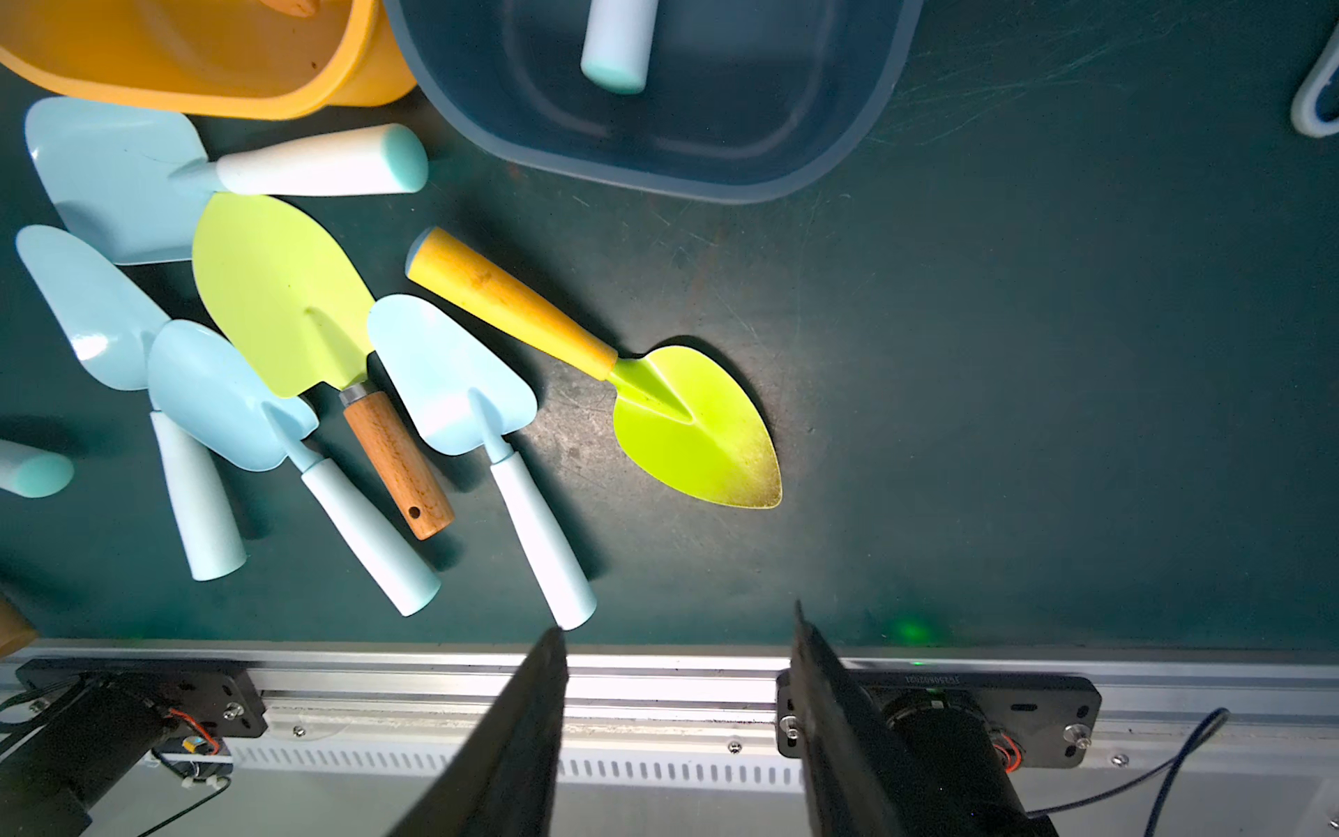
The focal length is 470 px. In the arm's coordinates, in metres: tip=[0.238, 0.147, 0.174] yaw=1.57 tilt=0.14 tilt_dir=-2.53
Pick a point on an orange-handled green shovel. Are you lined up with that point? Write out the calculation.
Orange-handled green shovel: pixel (690, 428)
Spot straight below the gripper: (707, 386)
Gap right in the picture ≈ -0.008 m
Gap up in the picture ≈ -0.023 m
Picture right, in the arm's axes = (cos(yaw), sin(yaw)) = (cos(1.57), sin(1.57)) = (0.001, 1.000)
Picture up, in the arm's axes = (-sin(yaw), cos(yaw)) = (-1.000, 0.001)
Move = gap right × picture right + gap up × picture up = -0.008 × (0.001, 1.000) + (-0.023) × (-1.000, 0.001) = (0.023, -0.008) m
Goal = tip + move = (0.238, 0.147) + (0.023, -0.008) = (0.261, 0.139) m
Distance to move = √(0.023² + (-0.008)²) = 0.024 m
Lined up (within 0.02 m)? 0.024 ≥ 0.02, so no
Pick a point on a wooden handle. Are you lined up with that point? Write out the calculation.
Wooden handle: pixel (443, 266)
Spot straight below the gripper: (707, 386)
Gap right in the picture ≈ -0.116 m
Gap up in the picture ≈ 0.060 m
Picture right, in the arm's axes = (cos(yaw), sin(yaw)) = (cos(1.57), sin(1.57)) = (0.001, 1.000)
Picture up, in the arm's axes = (-sin(yaw), cos(yaw)) = (-1.000, 0.001)
Move = gap right × picture right + gap up × picture up = -0.116 × (0.001, 1.000) + 0.060 × (-1.000, 0.001) = (-0.060, -0.116) m
Goal = tip + move = (0.238, 0.147) + (-0.060, -0.116) = (0.178, 0.031) m
Distance to move = √((-0.060)² + (-0.116)²) = 0.131 m
Lined up (within 0.02 m)? 0.131 ≥ 0.02, so no
